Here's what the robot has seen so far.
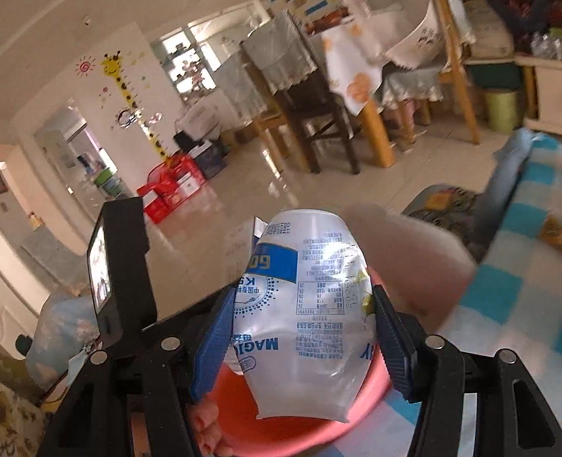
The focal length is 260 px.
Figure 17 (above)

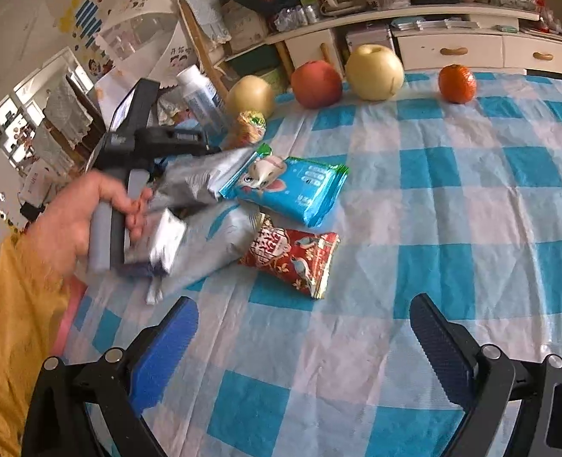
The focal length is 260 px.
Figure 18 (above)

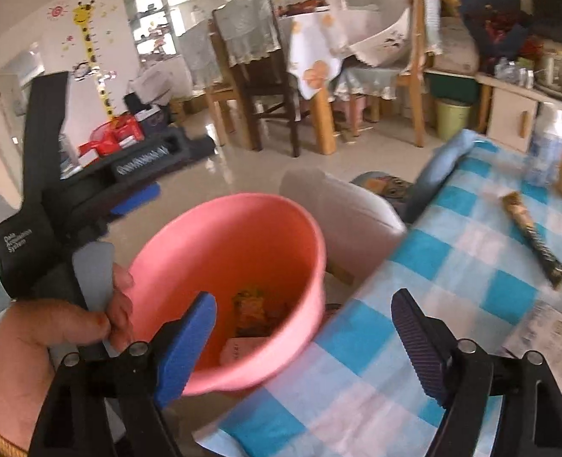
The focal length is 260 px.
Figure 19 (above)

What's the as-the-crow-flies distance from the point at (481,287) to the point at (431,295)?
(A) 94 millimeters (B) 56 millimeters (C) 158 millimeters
B
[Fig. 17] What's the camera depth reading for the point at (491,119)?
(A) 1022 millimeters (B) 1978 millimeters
A
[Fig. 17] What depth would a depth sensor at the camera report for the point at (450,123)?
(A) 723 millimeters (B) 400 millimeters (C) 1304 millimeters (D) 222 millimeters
C
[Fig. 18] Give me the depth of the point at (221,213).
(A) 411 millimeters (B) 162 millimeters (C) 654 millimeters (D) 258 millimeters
D
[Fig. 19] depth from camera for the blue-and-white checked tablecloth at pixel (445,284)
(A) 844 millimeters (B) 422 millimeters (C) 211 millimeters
C
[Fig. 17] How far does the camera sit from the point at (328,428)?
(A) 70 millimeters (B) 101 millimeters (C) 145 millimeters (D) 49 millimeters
C
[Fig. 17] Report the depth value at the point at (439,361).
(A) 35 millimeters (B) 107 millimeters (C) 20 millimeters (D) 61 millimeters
D
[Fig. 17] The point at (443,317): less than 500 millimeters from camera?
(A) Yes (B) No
A
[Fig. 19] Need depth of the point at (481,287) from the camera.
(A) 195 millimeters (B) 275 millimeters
A
